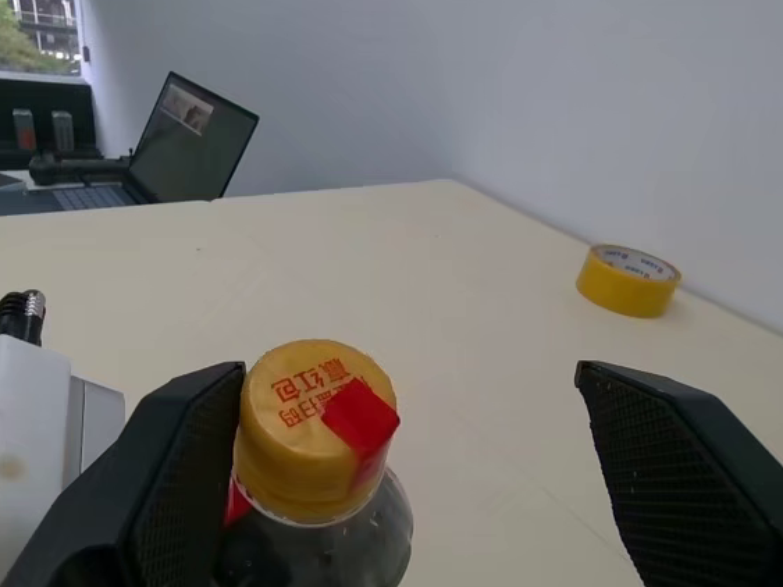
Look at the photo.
1. Suppose a calibration error shifted a marker from the yellow tape roll to the bottle near (315, 548). In which direction is the shift, right or left?
left
2. Which way should a wrist camera swing, left or right, to re-center its view from the yellow tape roll to the bottle near (315, 548)?
left
3. Would an on-camera flash light the orange-yellow cap near (296, 465) more strongly than the yellow tape roll?
yes
